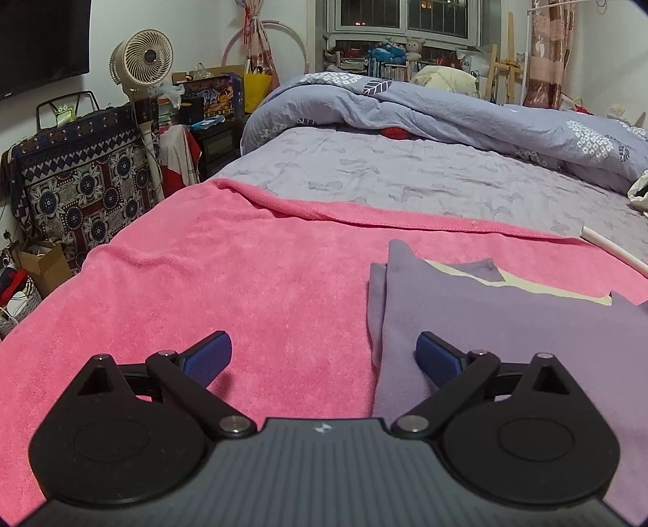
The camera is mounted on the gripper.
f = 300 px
* **range to the purple garment at pixel x=505, y=324:** 18.3 centimetres
* **Distance (the spot at x=500, y=341, the spot at x=260, y=56):** 237.4 centimetres
* **camera proximity the pink towel at pixel x=243, y=292 vs the spot at x=260, y=56:** The pink towel at pixel x=243, y=292
